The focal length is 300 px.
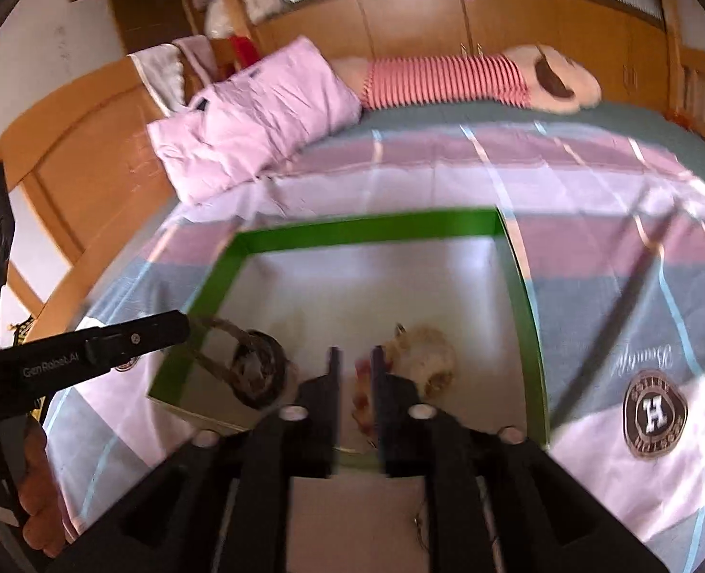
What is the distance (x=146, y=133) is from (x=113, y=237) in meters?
0.285

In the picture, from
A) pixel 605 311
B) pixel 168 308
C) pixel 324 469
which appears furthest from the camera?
pixel 168 308

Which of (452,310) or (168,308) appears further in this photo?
(168,308)

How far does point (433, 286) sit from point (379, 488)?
19.2 centimetres

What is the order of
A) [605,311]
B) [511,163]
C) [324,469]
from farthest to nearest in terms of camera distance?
[511,163]
[605,311]
[324,469]

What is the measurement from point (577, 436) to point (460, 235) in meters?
0.209

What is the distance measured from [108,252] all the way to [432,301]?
684 mm

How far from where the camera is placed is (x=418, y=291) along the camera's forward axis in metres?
0.288

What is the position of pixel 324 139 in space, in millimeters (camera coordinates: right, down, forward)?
(-75, -382, 701)

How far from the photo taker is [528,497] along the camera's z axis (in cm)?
4.4

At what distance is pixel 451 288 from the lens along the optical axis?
27.9 cm

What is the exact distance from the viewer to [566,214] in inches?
12.10

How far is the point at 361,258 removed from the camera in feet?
1.017

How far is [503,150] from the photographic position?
0.465m

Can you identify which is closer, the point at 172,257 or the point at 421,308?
the point at 421,308

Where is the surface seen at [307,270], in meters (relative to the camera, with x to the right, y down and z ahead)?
(-0.052, -0.018, 0.338)

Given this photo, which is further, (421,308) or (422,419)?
(421,308)

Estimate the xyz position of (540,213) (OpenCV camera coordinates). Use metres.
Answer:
(0.246, -0.095, 0.323)

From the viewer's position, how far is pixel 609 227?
271 millimetres

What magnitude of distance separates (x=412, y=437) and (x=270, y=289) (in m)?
0.297

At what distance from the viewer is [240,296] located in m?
0.321

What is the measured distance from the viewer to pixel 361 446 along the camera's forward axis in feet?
0.649

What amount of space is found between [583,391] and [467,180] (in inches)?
13.85
